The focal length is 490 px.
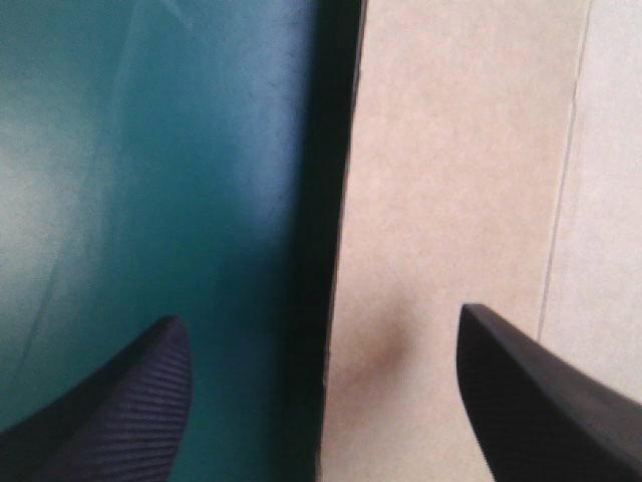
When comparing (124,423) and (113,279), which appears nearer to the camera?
(124,423)

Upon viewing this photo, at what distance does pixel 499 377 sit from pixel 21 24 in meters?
0.149

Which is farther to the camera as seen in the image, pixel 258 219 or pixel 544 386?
pixel 258 219

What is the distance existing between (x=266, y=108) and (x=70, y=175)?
0.197 feet

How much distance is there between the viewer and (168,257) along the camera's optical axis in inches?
6.04

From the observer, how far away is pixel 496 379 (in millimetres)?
97

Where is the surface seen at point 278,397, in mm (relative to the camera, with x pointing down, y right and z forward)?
(61, -13, 167)

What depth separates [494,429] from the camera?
0.328ft

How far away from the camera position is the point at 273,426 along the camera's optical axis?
0.168 metres

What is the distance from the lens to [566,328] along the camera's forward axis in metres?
0.186

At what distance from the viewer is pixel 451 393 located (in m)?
0.152

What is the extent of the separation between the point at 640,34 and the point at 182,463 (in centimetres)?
21.4

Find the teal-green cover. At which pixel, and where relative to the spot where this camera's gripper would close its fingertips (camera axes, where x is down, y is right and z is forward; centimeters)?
(151, 151), offset (-5.1, -5.1, 2.9)

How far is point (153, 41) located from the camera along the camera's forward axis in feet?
0.476

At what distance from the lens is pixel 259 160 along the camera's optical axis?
6.10 inches

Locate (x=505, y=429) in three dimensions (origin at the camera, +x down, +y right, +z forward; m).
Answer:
(0.040, 0.035, 0.095)

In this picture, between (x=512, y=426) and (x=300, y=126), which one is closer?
(x=512, y=426)

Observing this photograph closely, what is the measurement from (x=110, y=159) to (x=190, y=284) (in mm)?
44
